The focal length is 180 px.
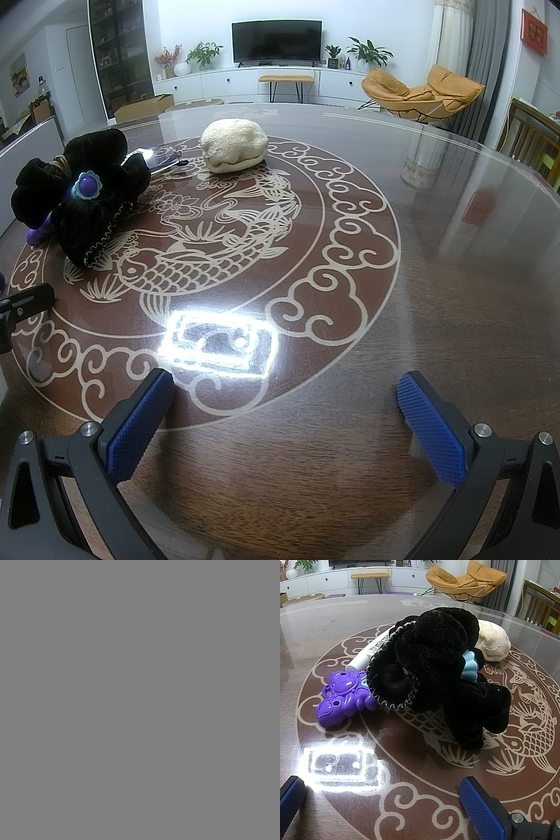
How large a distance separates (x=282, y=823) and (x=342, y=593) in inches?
106.92

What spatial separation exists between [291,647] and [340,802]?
199 millimetres

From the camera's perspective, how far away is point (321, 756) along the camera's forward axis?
0.100 meters

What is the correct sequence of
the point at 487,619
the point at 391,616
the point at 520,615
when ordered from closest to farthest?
1. the point at 391,616
2. the point at 487,619
3. the point at 520,615

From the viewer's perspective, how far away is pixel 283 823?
5.2 cm

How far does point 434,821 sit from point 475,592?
6.236 ft

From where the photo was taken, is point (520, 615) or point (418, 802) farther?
point (520, 615)

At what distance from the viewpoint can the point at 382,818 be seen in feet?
0.269

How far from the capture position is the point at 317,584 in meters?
1.885

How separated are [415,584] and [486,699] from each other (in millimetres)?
2624

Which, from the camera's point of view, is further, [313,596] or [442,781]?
[313,596]

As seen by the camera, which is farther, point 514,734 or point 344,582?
point 344,582

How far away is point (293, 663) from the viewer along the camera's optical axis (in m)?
0.162

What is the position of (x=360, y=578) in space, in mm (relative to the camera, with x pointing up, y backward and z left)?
(1630, -1966, 659)

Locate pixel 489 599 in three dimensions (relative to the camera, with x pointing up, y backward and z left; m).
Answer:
(1.299, -2.001, -0.947)

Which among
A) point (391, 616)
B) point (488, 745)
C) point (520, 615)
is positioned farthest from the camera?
point (520, 615)

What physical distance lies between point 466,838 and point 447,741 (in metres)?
0.066

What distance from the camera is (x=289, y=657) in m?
0.169

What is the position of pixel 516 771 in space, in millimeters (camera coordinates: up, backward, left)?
(-49, -116, -74)

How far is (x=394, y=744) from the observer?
11.6 cm

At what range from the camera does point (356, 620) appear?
251mm

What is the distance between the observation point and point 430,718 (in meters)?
0.136

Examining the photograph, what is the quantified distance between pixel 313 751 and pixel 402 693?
70mm
